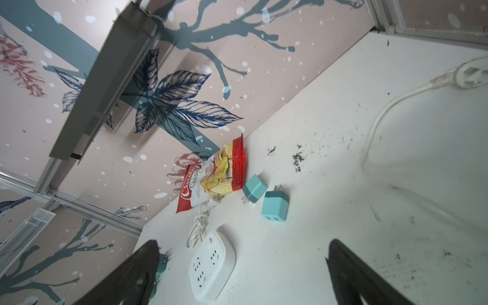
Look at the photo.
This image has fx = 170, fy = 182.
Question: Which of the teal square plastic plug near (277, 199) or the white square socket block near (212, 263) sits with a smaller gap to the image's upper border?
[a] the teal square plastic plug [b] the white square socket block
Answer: a

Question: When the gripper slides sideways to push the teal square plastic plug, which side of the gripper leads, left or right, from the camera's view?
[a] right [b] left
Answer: a

